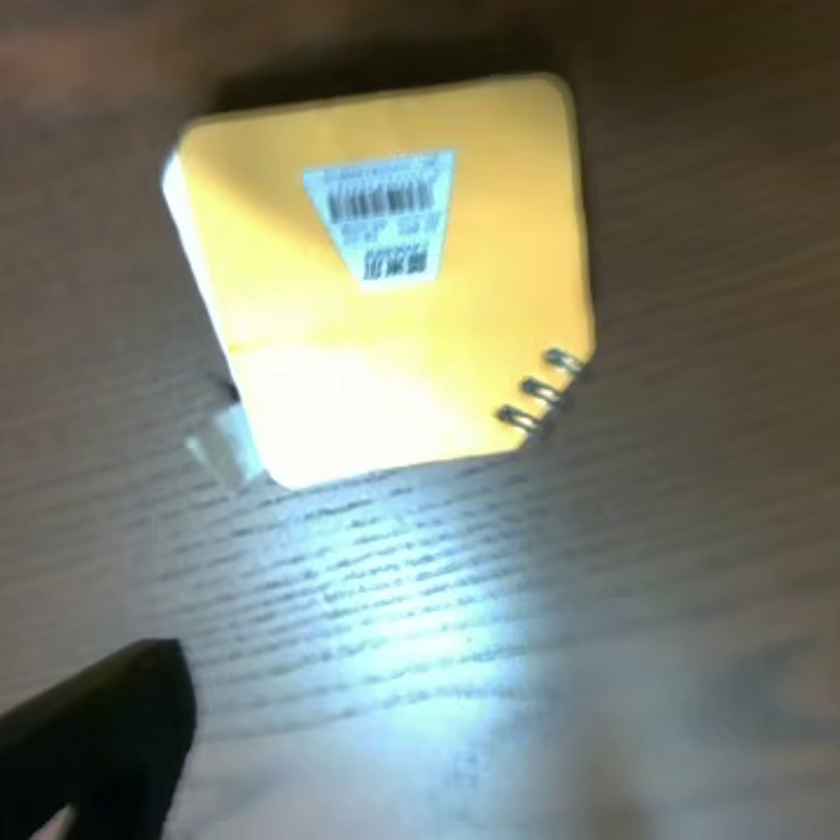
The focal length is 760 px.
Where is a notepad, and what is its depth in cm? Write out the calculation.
Pixel: (379, 211)
Edge pixels: (209, 308), (586, 254)
Apparent size = √((586 - 209)² + (308 - 254)²) = 381 px
True size ≈ 8.2 cm
Depth = focal length × true size / apparent size = 760 × 8.2 / 381 = 16.4 cm
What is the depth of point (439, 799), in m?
0.230
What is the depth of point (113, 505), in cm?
19.1
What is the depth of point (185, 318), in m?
0.179
